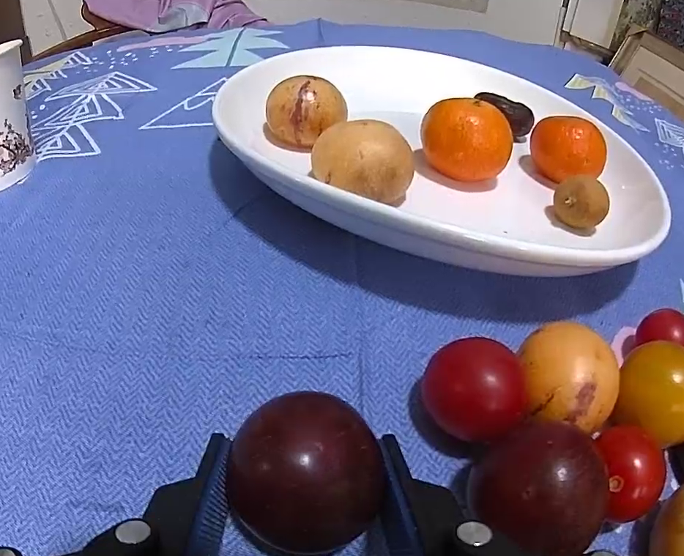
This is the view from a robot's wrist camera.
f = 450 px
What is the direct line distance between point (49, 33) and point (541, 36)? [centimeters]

About 156.0 cm

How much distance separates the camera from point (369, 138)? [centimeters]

About 18.7 cm

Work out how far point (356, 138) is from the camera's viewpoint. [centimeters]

About 18.6 cm

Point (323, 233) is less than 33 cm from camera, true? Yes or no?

Yes

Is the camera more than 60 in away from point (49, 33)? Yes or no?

No

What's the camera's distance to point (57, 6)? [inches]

About 37.4 in

